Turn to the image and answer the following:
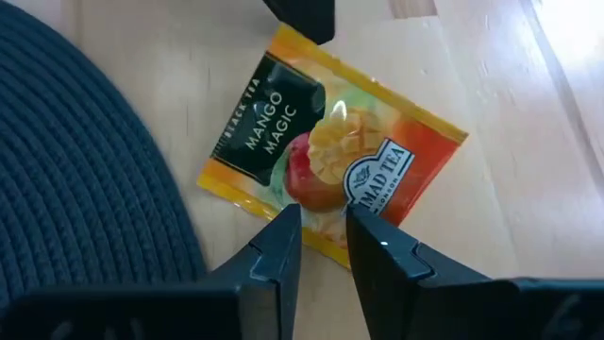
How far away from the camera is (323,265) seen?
108 mm

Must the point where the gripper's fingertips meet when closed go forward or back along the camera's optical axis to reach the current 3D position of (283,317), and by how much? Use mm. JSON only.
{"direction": "back", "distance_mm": 46}

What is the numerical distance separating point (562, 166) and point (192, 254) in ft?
0.476

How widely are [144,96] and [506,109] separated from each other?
147 millimetres

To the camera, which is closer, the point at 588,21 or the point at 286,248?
the point at 286,248

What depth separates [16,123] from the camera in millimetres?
112

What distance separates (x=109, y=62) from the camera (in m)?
0.123

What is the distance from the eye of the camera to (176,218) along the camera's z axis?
0.107m

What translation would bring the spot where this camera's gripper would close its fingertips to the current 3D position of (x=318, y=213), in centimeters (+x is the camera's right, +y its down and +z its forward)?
(-0.4, -0.3, -0.2)

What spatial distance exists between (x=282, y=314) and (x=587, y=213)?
12.7 cm

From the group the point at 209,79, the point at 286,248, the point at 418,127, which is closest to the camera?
the point at 286,248

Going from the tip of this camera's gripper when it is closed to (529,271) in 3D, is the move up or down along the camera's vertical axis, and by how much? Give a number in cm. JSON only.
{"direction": "down", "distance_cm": 1.9}

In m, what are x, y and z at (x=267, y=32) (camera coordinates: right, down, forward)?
(-0.014, -0.058, 0.130)

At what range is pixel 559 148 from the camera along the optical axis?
12.3cm

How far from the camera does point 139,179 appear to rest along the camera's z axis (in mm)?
110

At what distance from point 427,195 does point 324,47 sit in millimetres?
73

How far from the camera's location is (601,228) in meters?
0.115

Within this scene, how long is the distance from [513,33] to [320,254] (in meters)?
0.129

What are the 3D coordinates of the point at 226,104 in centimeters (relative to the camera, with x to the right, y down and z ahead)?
(-2.9, -2.5, 12.1)

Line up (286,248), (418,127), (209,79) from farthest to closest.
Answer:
(209,79), (418,127), (286,248)

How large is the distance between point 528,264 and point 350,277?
6.6 centimetres

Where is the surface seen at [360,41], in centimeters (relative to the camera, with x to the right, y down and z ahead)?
(2.6, -5.4, 13.1)

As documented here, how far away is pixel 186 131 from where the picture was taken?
0.386 feet

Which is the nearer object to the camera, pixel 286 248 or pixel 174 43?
pixel 286 248

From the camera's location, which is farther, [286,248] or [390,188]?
[390,188]

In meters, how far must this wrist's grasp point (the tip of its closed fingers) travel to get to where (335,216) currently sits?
0.004

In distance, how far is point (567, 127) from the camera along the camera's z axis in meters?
0.125
